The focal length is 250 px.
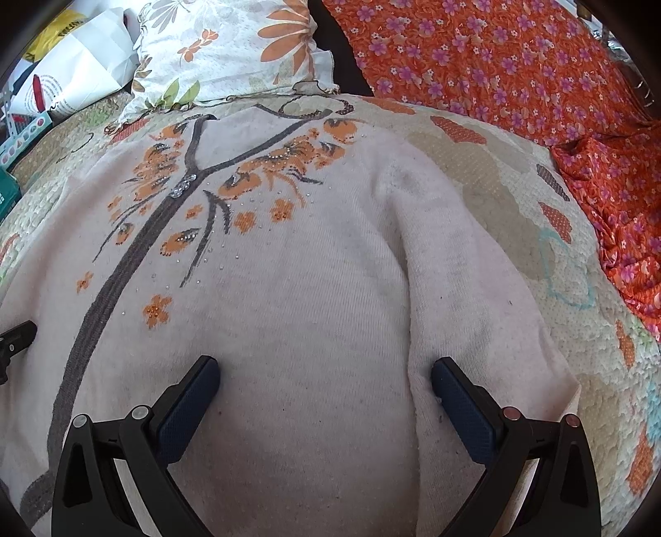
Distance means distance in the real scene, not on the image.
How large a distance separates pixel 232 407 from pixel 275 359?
29 mm

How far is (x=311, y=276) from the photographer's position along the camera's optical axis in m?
0.128

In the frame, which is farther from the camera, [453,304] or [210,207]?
[210,207]

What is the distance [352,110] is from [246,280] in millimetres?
284

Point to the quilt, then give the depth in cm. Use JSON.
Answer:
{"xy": [516, 198], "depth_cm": 20.7}

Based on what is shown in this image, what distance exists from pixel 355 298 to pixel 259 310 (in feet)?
0.153

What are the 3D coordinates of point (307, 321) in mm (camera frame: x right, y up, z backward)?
(-9, -17, -116)

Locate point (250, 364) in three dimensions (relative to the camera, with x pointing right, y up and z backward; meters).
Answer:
(-0.033, -0.035, -0.103)

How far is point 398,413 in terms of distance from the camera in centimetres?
9.6

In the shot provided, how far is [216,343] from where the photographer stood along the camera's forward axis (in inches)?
4.19

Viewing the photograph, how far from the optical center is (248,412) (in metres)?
0.092

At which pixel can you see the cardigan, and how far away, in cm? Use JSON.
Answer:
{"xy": [288, 269], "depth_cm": 13.0}

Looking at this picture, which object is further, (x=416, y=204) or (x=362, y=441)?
(x=416, y=204)

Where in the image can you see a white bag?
(83, 62)

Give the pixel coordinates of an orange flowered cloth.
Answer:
(516, 62)

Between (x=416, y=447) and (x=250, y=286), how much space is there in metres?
0.109

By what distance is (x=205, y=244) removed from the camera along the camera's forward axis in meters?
0.137

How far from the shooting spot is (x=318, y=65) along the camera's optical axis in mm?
310

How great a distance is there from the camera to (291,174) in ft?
0.574

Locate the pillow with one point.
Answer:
[227, 45]

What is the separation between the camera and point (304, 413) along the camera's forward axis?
3.71 inches

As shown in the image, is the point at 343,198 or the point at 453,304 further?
the point at 343,198
